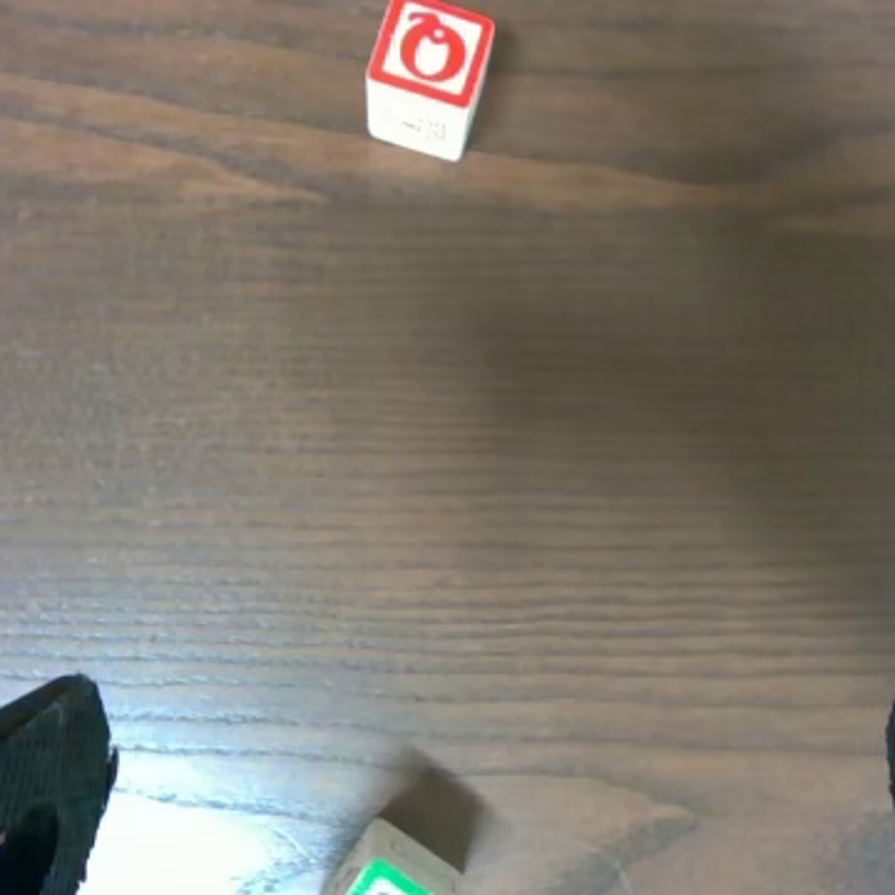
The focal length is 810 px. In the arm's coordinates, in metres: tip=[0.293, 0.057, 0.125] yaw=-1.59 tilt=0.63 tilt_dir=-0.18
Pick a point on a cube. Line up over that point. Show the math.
Cube: pixel (431, 50)
Where the gripper would land: (432, 658)
Error right in the picture ≈ -0.006 m
Error up in the picture ≈ 0.164 m
Picture right, in the arm's axes = (cos(yaw), sin(yaw)) = (cos(-1.59), sin(-1.59)) = (-0.019, -1.000)
Picture up, in the arm's axes = (-sin(yaw), cos(yaw)) = (1.000, -0.019)
Move = error right × picture right + error up × picture up = -0.006 × (-0.019, -1.000) + 0.164 × (1.000, -0.019) = (0.164, 0.003) m
Goal = tip + move = (0.293, 0.057) + (0.164, 0.003) = (0.457, 0.060) m
Distance to move = √(0.164² + 0.003²) = 0.164 m
Already lined up (within 0.02 m)? 0.164 ≥ 0.02, so no
